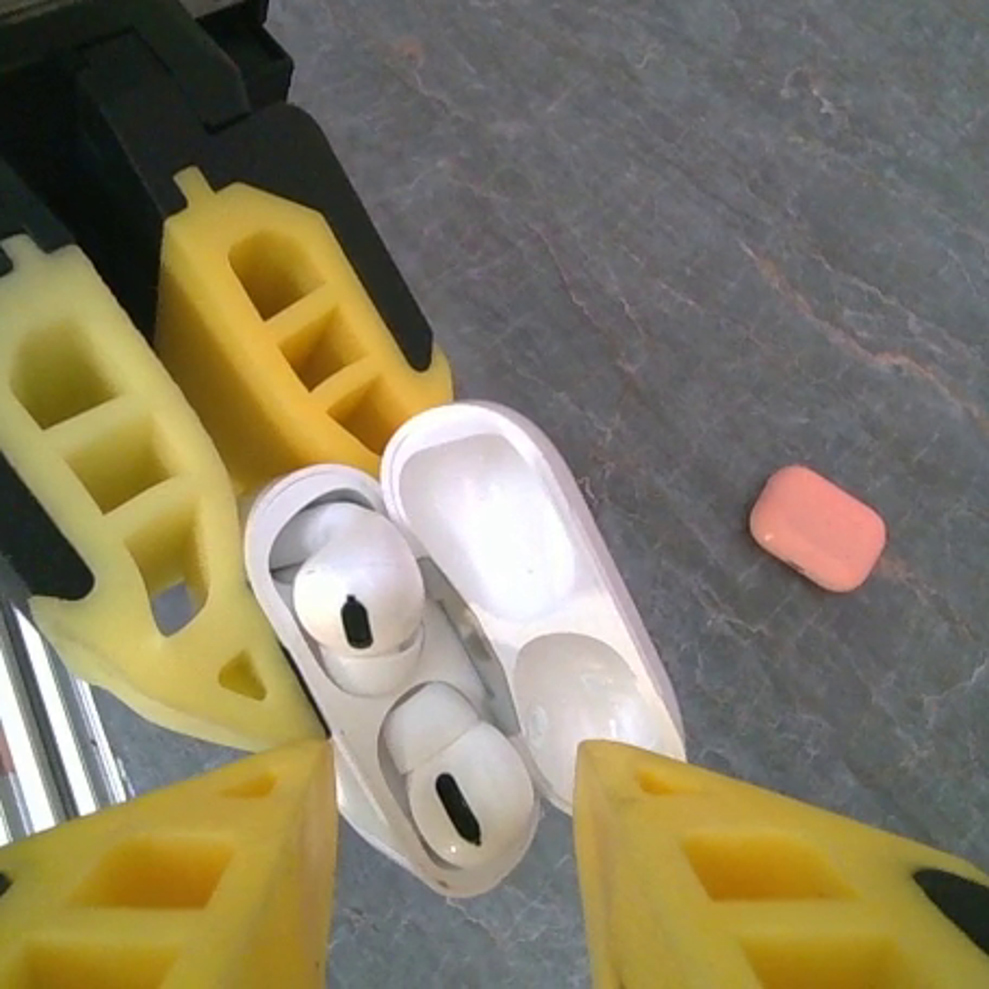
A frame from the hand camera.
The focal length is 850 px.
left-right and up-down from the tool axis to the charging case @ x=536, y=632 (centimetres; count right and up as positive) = 1.0, 0.8
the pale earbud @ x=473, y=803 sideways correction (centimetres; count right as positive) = 0.2
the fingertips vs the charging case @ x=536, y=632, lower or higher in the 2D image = lower
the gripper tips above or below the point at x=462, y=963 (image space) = above
